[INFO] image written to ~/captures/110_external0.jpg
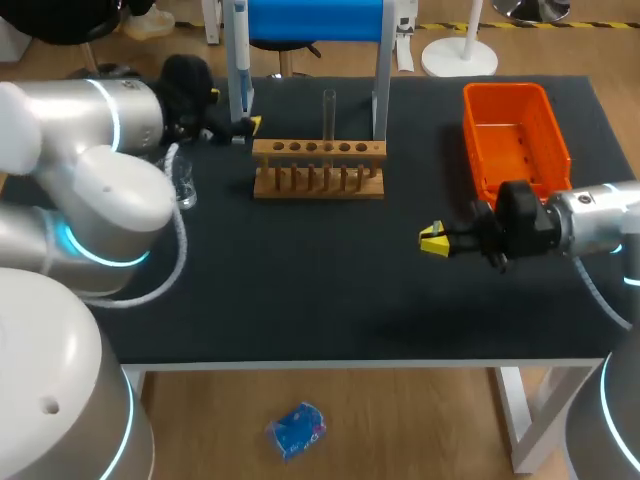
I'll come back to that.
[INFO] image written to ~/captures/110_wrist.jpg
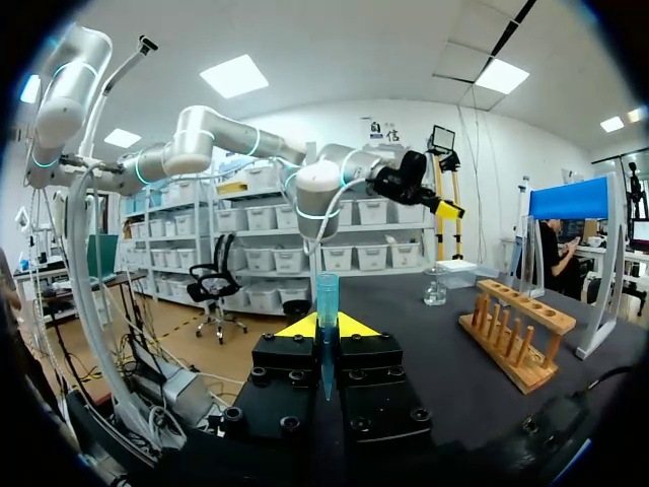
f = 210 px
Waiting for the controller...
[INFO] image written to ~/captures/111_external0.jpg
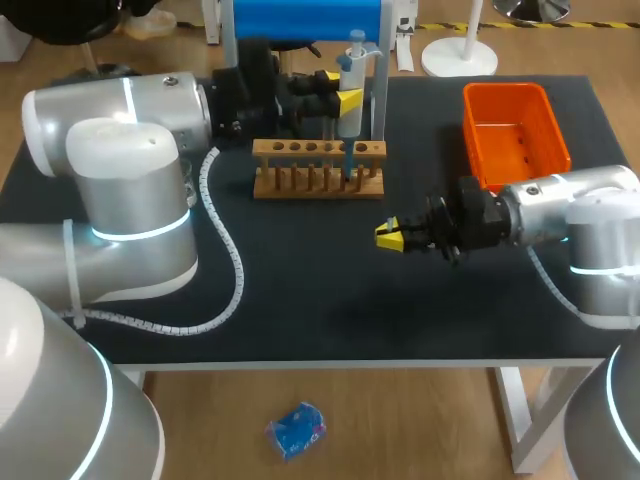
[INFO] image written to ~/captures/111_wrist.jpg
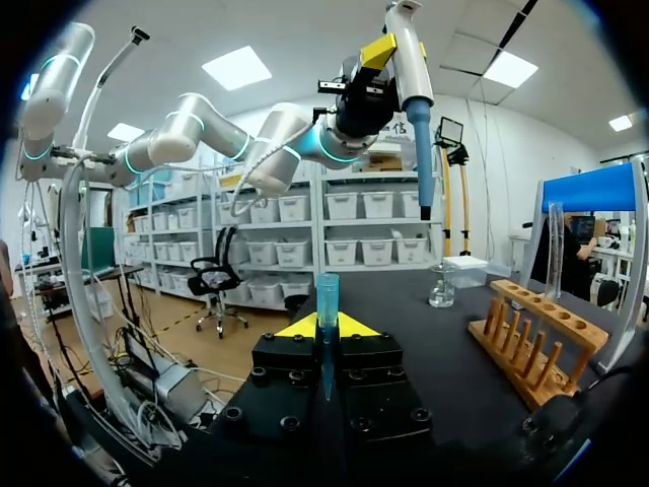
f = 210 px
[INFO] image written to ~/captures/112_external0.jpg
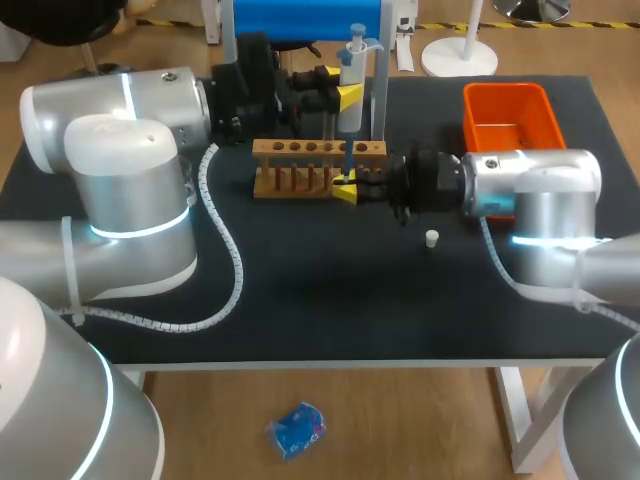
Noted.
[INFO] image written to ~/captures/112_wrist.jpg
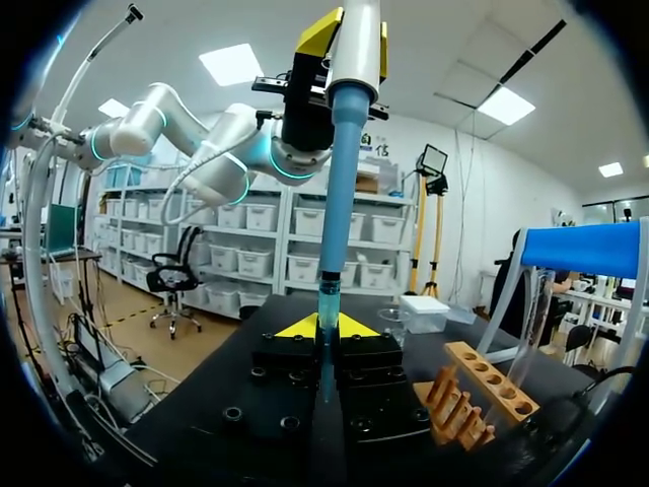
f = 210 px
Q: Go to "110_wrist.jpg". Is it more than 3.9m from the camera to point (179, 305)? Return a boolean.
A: False
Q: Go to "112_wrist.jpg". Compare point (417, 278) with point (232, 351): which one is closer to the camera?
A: Point (232, 351)
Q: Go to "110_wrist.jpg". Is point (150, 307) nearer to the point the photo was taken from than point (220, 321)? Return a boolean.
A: False
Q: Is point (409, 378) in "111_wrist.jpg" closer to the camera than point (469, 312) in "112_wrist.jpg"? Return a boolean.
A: True
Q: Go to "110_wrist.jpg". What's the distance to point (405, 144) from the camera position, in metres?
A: 2.35m
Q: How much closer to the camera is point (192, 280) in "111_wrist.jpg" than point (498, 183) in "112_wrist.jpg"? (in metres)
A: 0.72m
